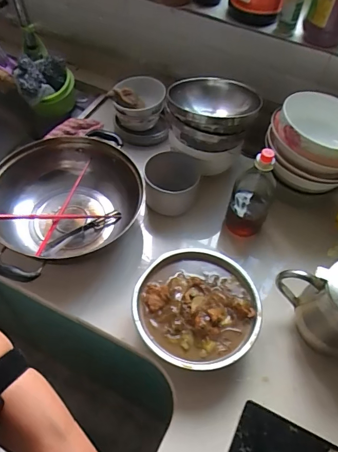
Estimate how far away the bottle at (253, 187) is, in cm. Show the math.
Opposite edges: (265, 147), (240, 237)
Actual size ~ 16.0 cm
Size in the image = sqrt((265 - 240)**2 + (237 - 147)**2) = 93 px
Focal length ~ 380 px
Depth = focal length * actual size / size in the image = 380 * 16.0 / 93 = 65.4 cm
